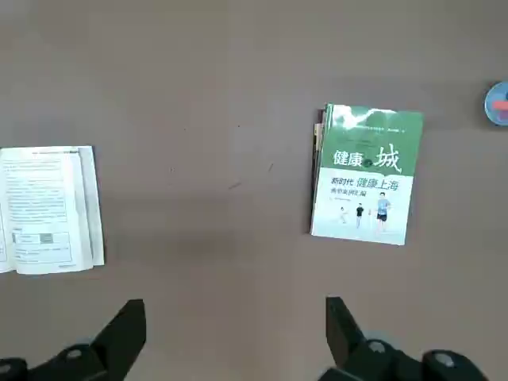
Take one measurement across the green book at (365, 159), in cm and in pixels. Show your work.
True size ≈ 23.9 cm
Endpoints: (356, 240), (371, 108)
Apparent size = √((371 - 356)² + (240 - 108)²) = 133 px
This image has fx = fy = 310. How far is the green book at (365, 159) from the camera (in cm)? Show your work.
Distance = focal length × true size / apparent size = 310 × 23.9 / 133 = 55.7 cm
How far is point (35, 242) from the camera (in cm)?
58.0
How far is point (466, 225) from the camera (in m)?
0.599
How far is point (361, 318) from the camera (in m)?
0.625
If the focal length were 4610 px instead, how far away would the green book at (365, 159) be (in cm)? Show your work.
Distance = focal length × true size / apparent size = 4610 × 23.9 / 133 = 828.4 cm
